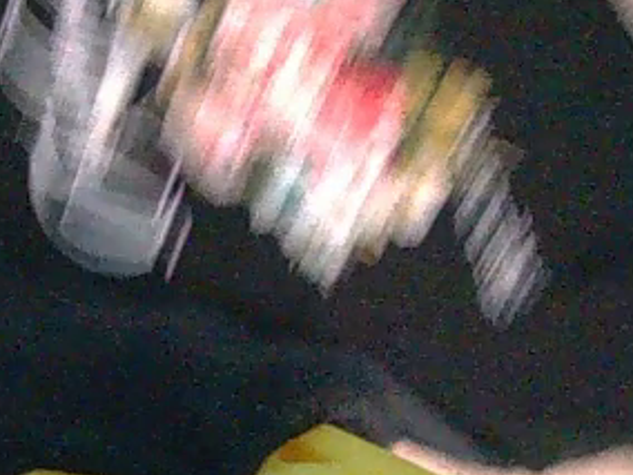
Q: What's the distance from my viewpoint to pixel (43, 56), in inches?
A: 15.8 inches.
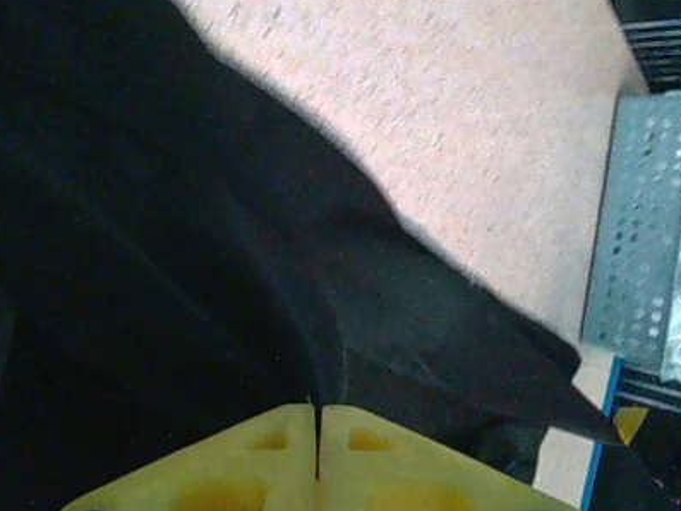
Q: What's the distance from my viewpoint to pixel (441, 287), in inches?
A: 17.9 inches.
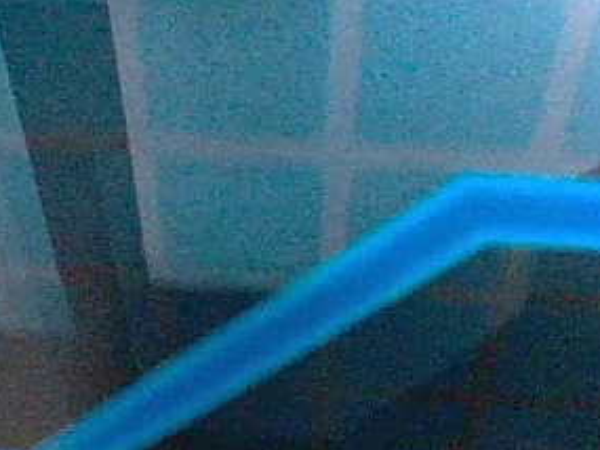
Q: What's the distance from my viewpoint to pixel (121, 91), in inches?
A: 5.8 inches.
